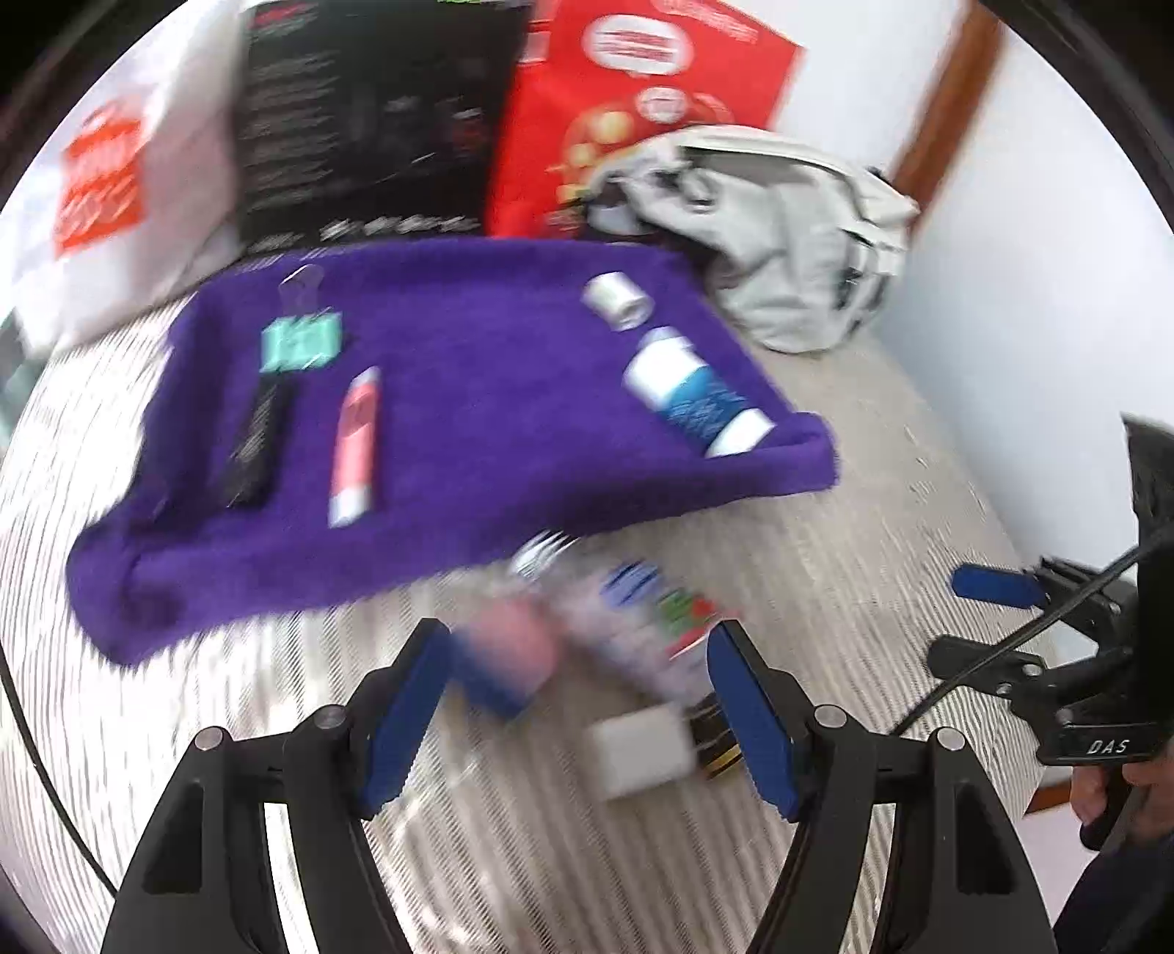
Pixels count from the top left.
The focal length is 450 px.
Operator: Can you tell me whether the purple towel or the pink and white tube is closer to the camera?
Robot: pink and white tube
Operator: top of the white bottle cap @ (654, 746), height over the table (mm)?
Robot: 24
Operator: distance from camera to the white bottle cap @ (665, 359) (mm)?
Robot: 226
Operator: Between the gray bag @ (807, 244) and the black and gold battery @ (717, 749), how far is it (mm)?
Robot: 322
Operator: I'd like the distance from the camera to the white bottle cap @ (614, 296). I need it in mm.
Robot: 268
